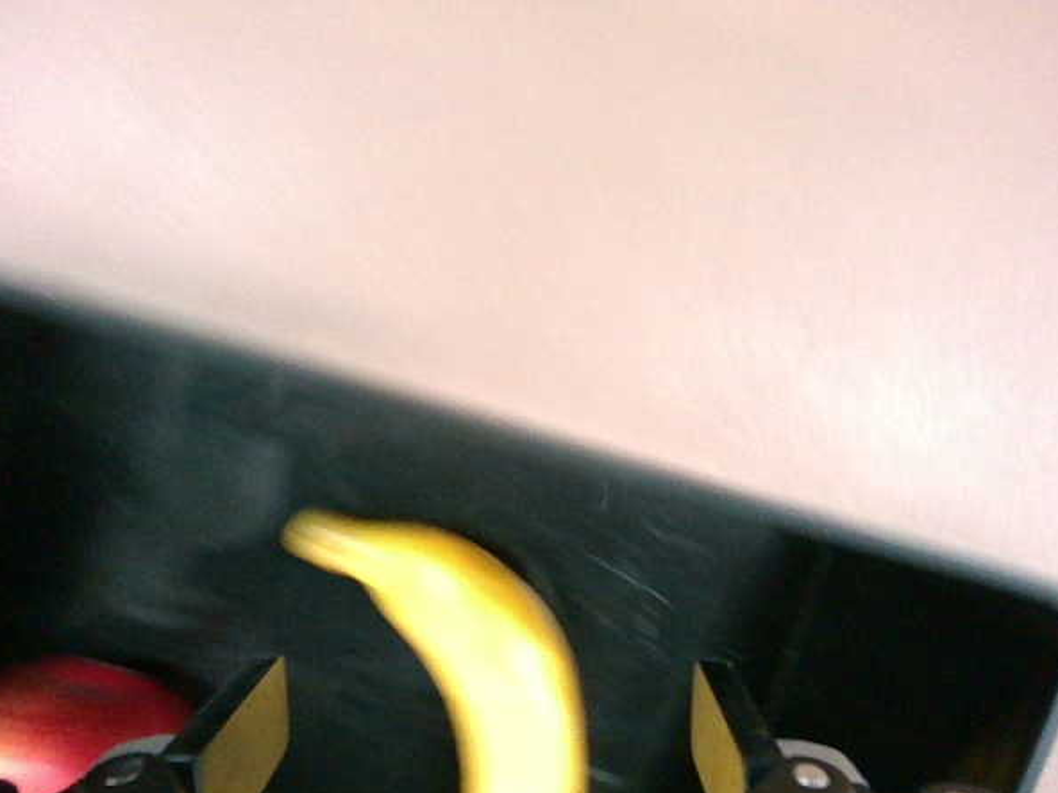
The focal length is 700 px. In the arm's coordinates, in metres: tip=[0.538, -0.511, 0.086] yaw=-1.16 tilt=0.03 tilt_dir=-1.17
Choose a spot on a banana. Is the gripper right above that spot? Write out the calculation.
Banana: pixel (485, 634)
Spot straight below the gripper: (495, 611)
Error right in the picture ≈ -0.003 m
Error up in the picture ≈ -0.007 m
Picture right, in the arm's axes = (cos(yaw), sin(yaw)) = (cos(-1.16), sin(-1.16)) = (0.399, -0.917)
Picture up, in the arm's axes = (-sin(yaw), cos(yaw)) = (0.917, 0.399)
Move = error right × picture right + error up × picture up = -0.003 × (0.399, -0.917) + (-0.007) × (0.917, 0.399) = (-0.008, 0.000) m
New position = tip + move = (0.538, -0.511) + (-0.008, 0.000) = (0.530, -0.511) m
Distance to move = √((-0.008)² + 0.000²) = 0.008 m
Lined up (within 0.02 m)? 0.008 < 0.02, so yes
